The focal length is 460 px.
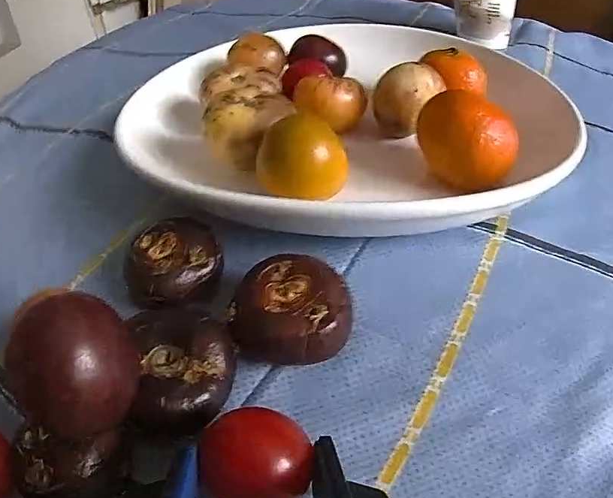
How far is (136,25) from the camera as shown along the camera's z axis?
1.883 feet

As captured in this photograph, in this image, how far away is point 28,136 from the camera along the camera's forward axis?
1.126ft

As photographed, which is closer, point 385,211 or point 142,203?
point 385,211

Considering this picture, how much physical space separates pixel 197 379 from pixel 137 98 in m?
0.197

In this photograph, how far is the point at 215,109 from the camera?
0.206 m

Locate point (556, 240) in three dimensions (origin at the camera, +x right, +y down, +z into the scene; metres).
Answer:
(0.115, -0.008, 0.192)

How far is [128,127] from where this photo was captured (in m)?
0.232

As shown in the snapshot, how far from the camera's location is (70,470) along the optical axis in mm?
106

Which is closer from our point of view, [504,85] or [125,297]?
[125,297]

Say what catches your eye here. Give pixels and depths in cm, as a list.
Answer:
- large purple fruit (73, 363): 10.0 cm
- blue tablecloth (593, 363): 14.3 cm
- white plate (541, 175): 16.4 cm
- small red fruit (257, 460): 10.1 cm

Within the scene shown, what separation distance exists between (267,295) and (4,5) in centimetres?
146.3

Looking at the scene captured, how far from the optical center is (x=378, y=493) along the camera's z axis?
0.289 ft

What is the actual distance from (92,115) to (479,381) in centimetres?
34.6

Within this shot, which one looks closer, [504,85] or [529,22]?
[504,85]

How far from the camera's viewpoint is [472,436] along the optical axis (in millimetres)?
128

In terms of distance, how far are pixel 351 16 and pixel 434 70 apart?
306 millimetres

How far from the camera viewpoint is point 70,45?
1.279 m

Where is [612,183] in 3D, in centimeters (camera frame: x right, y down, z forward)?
(17.9, -4.7, 22.7)
